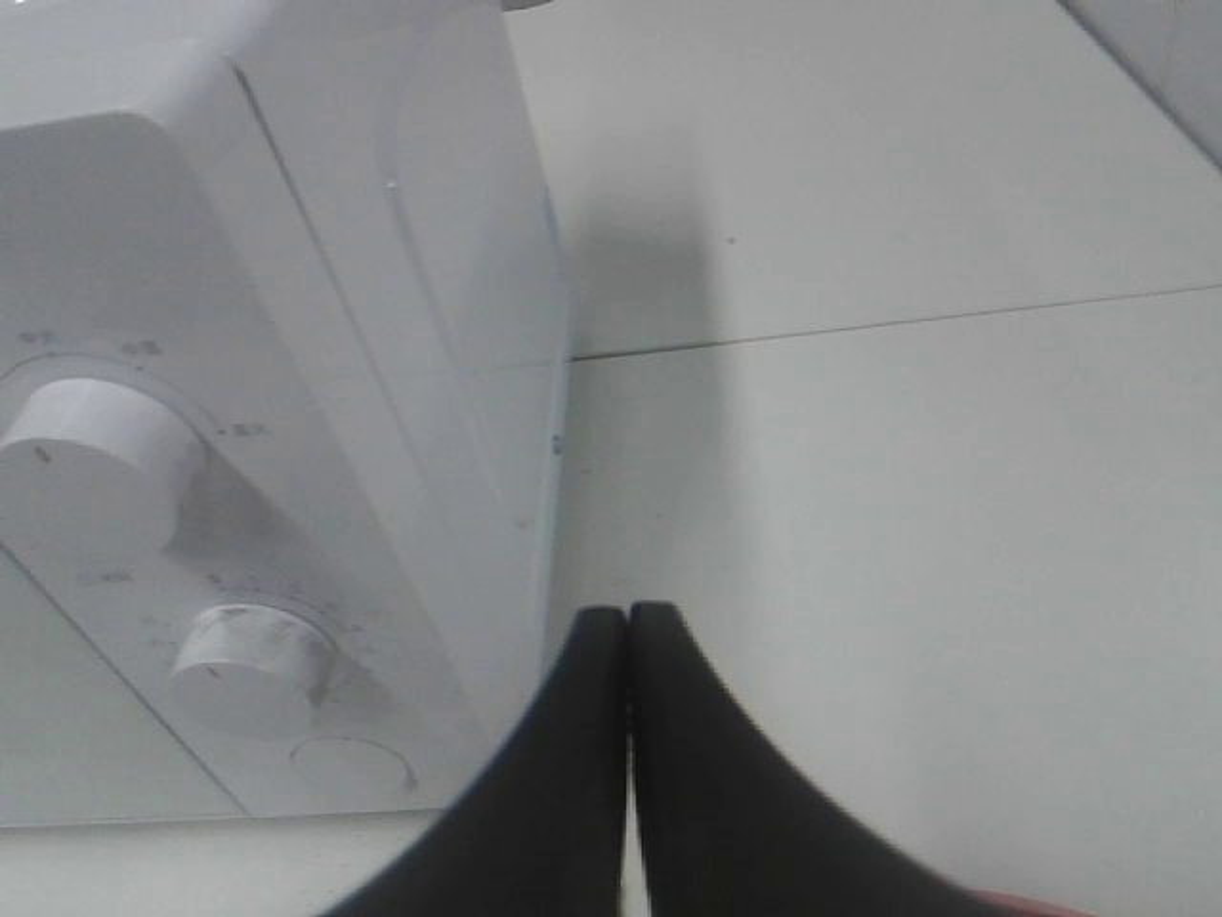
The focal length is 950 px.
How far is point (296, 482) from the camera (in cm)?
20.8
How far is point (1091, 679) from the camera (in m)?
0.324
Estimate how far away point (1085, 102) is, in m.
0.612
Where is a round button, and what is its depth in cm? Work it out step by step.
Position in the image: (252, 669)
Opposite edges: (183, 647), (322, 695)
Span in pixels = √((322 − 183)² + (695 − 647)²) = 147 px
Real span ≈ 3.5 cm
Depth = focal length × real span / span in pixels = 950 × 3.5 / 147 = 22.6 cm
